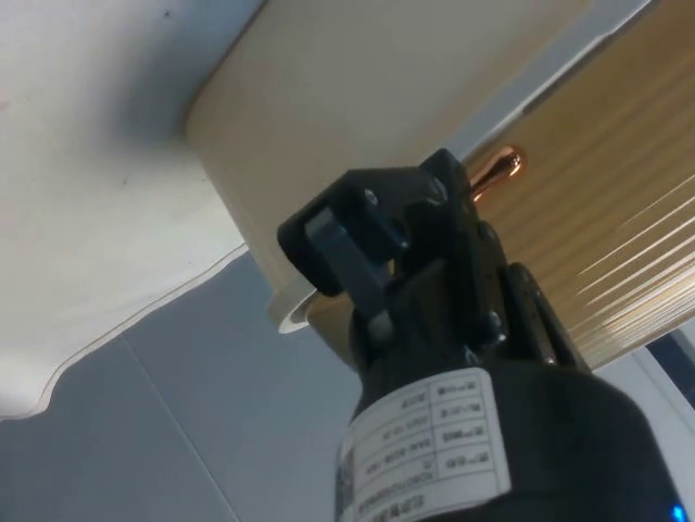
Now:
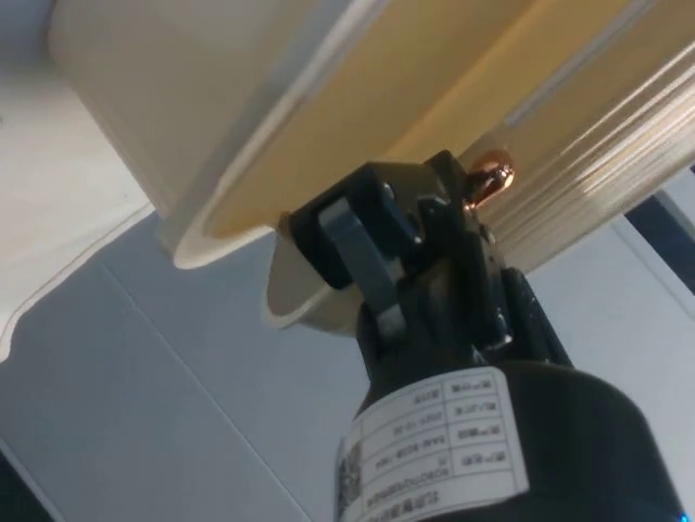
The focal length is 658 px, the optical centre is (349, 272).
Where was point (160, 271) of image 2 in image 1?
[175, 342]
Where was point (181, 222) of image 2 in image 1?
[299, 290]
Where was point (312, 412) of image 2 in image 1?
[309, 503]
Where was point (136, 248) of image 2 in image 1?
[155, 317]
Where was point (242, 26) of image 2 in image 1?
[394, 127]
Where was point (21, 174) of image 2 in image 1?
[118, 233]
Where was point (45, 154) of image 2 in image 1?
[144, 218]
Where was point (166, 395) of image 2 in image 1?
[163, 469]
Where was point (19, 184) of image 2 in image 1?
[113, 242]
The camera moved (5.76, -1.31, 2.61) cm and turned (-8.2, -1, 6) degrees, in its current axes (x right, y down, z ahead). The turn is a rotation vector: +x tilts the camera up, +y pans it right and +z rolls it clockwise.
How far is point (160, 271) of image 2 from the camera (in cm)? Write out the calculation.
In image 1: (175, 342)
Lens distortion: small
Without the rotation = (175, 342) rotated by (8.2, 1, -6) degrees = (192, 265)
Shift in x = 192 - 160 = 32 px
Pixels from centre = 192 - 349 = -157 px
Depth = (focal length · move right - pixels from centre · move ahead) / shift = (658 · 5.76 - (-157) · 2.61) / 32 = (3790.08 - (-409.77)) / 32 = 4199.85 / 32 = 131.2 cm
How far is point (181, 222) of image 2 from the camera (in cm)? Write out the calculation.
In image 1: (299, 290)
Lens distortion: small
Without the rotation = (299, 290) rotated by (8.2, 1, -6) degrees = (307, 200)
Shift in x = 307 - 181 = 126 px
Pixels from centre = 307 - 349 = -42 px
Depth = (focal length · move right - pixels from centre · move ahead) / shift = (658 · 5.76 - (-42) · 2.61) / 126 = (3790.08 - (-109.62)) / 126 = 3899.7 / 126 = 30.9 cm
